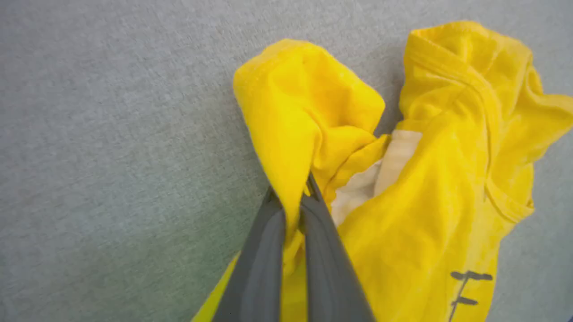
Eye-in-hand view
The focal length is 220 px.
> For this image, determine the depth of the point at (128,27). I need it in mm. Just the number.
112
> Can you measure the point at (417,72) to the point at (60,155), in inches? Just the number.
7.8
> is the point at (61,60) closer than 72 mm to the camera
nope
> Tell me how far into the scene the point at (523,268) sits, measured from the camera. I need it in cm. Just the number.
16.7
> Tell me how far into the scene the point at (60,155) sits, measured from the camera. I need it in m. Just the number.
0.099
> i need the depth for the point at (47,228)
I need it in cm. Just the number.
9.5
